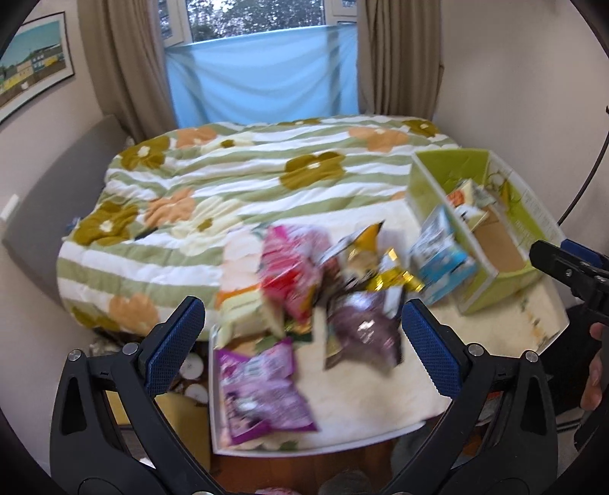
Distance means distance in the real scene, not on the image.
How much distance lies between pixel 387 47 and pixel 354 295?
1.619 meters

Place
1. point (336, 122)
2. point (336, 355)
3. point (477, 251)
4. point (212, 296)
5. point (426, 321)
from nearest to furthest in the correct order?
point (426, 321)
point (477, 251)
point (336, 355)
point (212, 296)
point (336, 122)

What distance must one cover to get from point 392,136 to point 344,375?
3.848 ft

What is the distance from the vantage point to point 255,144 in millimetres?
1158

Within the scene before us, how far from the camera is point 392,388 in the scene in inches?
11.25

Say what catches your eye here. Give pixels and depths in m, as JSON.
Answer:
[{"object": "pink-and-red bag", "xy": [289, 267], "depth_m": 0.334}, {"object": "floral striped quilt", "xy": [228, 179], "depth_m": 1.036}, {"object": "dark purple bag", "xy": [362, 331], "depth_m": 0.283}, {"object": "bright purple bag", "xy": [263, 396], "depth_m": 0.244}]

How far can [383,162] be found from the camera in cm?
102.9

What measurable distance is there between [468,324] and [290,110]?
1.684 m

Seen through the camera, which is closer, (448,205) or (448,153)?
(448,205)

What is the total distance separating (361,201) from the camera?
85.3 cm

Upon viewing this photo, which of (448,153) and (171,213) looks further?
(171,213)

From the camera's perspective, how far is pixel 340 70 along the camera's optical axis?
4.464 ft

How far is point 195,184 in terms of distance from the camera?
103.1cm

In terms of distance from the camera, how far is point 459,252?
0.310 meters

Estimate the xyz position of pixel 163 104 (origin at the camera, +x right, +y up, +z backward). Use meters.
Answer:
(-0.951, 0.874, -1.195)

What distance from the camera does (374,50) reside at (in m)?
1.149

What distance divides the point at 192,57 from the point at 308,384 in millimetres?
1828

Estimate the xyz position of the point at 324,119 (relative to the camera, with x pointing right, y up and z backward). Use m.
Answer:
(0.133, 0.732, -1.381)
